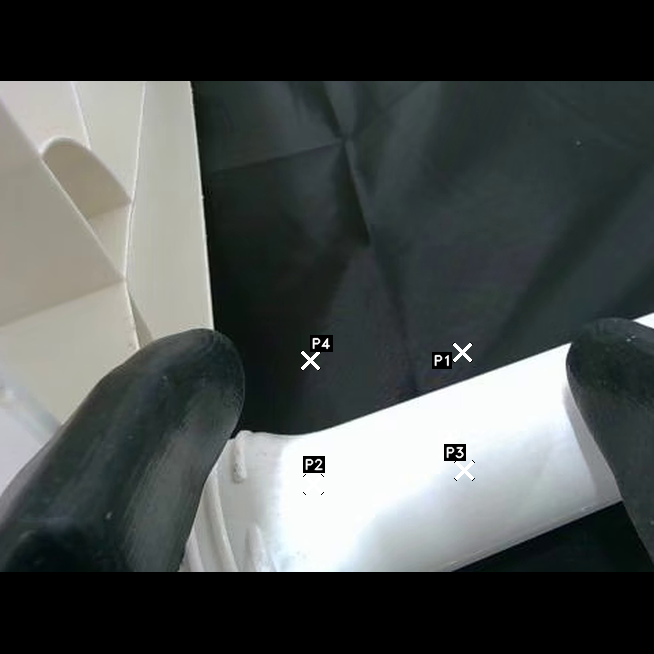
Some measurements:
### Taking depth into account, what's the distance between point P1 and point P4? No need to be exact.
50 mm

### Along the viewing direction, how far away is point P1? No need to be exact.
164 mm

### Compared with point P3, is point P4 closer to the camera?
No

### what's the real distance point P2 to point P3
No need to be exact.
31 mm

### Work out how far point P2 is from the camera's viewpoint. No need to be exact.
117 mm

